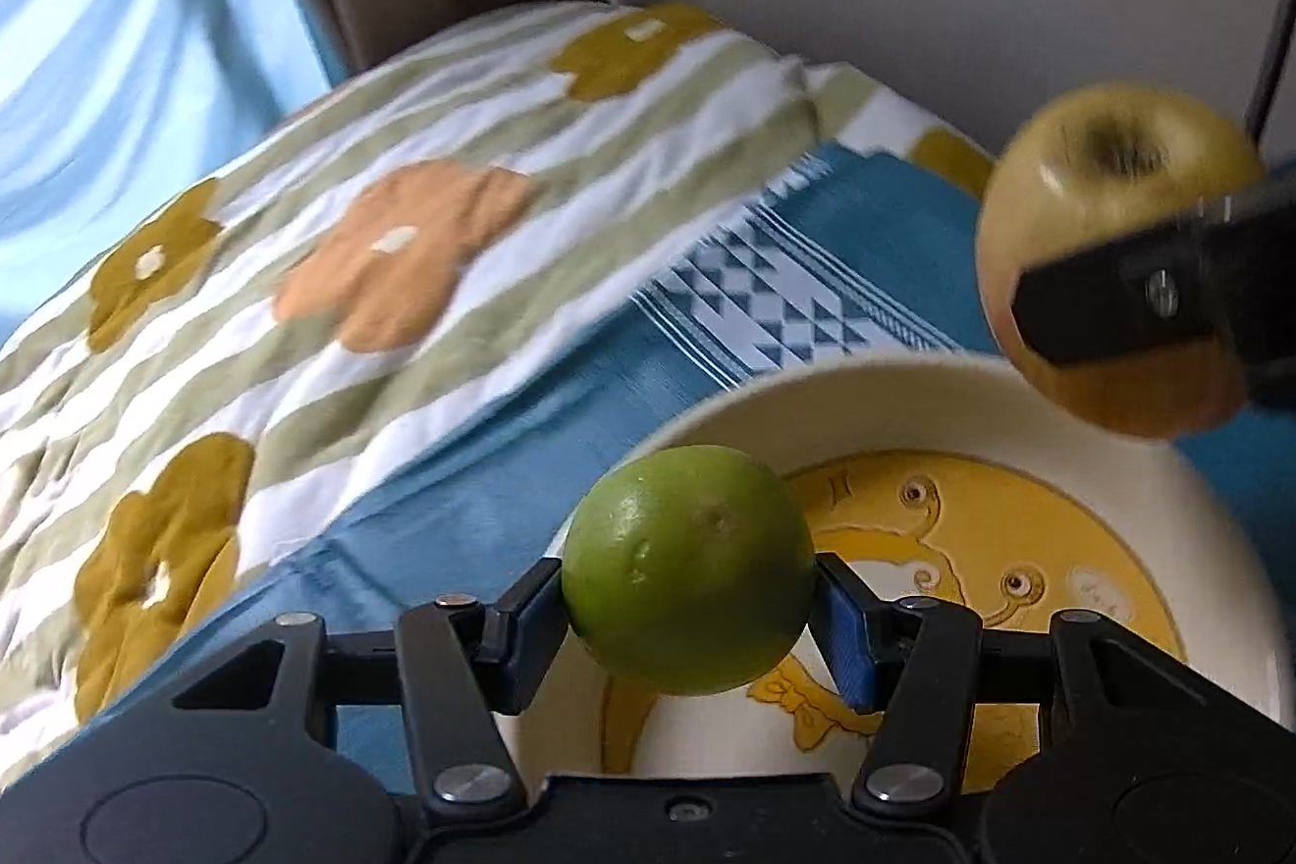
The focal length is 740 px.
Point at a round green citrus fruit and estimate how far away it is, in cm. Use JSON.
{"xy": [688, 568], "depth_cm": 11.8}
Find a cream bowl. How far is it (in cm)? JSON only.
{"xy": [1232, 562], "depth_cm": 15.4}
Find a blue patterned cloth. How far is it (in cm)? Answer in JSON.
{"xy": [801, 306], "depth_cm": 27.8}
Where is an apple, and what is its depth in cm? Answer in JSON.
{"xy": [1119, 198], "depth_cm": 10.5}
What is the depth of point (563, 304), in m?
0.607
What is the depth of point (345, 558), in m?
0.247
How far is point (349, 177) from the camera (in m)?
0.813
